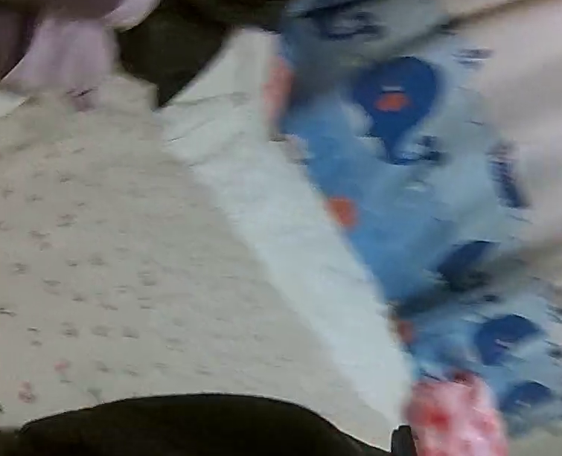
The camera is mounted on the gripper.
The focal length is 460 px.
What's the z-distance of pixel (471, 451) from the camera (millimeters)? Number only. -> 1072
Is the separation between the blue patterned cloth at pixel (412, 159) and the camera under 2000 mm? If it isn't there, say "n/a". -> Yes
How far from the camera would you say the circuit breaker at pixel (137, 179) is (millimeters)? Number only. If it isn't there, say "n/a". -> n/a
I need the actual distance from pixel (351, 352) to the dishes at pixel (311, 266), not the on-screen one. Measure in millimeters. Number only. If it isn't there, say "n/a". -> n/a
